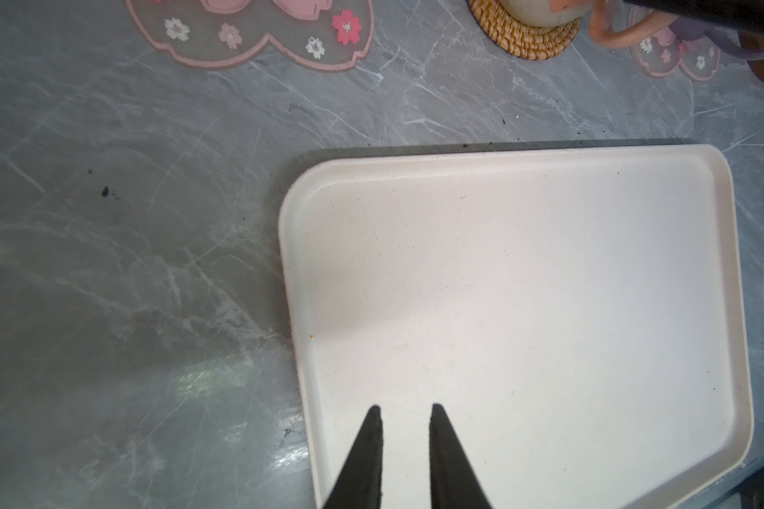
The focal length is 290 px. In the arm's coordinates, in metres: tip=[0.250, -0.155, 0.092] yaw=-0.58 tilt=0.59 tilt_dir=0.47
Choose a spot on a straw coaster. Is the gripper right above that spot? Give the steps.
Straw coaster: at (528, 42)
Spot straight below the gripper: (360, 356)
Offset right in the image ≈ 0.115 m
Offset up in the image ≈ 0.194 m
Image right, in the arm's axes = (cos(yaw), sin(yaw)) = (cos(-0.58), sin(-0.58)) = (0.836, -0.548)
Image up, in the arm's axes = (-sin(yaw), cos(yaw)) = (0.548, 0.836)
Move = offset right × image right + offset up × image up = 0.115 × (0.836, -0.548) + 0.194 × (0.548, 0.836) = (0.202, 0.099) m
New position = tip + move = (0.250, -0.155) + (0.202, 0.099) = (0.452, -0.056) m
Distance to move = √(0.202² + 0.099²) = 0.225 m
Lined up (within 0.02 m)? 0.225 ≥ 0.02, so no
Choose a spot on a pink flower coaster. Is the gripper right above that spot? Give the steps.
Pink flower coaster: at (212, 33)
Spot straight below the gripper: (360, 356)
Offset right in the image ≈ -0.076 m
Offset up in the image ≈ 0.158 m
Image right, in the arm's axes = (cos(yaw), sin(yaw)) = (cos(-0.58), sin(-0.58)) = (0.836, -0.548)
Image up, in the arm's axes = (-sin(yaw), cos(yaw)) = (0.548, 0.836)
Move = offset right × image right + offset up × image up = -0.076 × (0.836, -0.548) + 0.158 × (0.548, 0.836) = (0.023, 0.174) m
New position = tip + move = (0.250, -0.155) + (0.023, 0.174) = (0.273, 0.019) m
Distance to move = √(0.023² + 0.174²) = 0.176 m
Lined up (within 0.02 m)? 0.176 ≥ 0.02, so no
